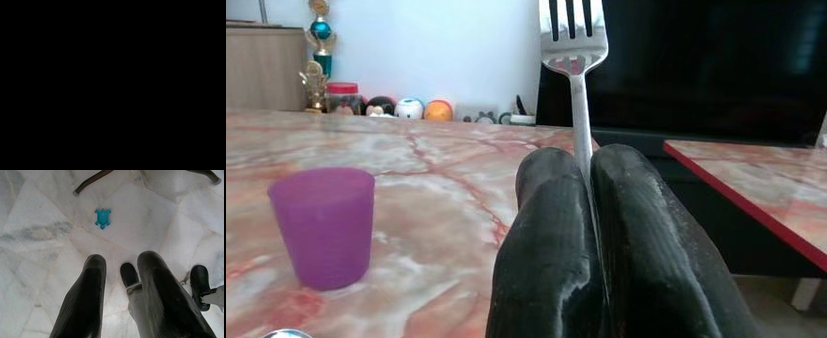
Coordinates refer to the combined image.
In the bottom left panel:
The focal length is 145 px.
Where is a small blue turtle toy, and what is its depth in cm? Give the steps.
Position in the image: (102, 217)
Endpoints: (103, 208), (103, 229)
Apparent span = 229 − 208 = 21 px
True span ≈ 9.2 cm
Depth = focal length × true span / apparent span = 145 × 9.2 / 21 = 63.5 cm
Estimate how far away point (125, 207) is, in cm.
64.7
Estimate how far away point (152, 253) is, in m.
0.110
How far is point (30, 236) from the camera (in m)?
0.687
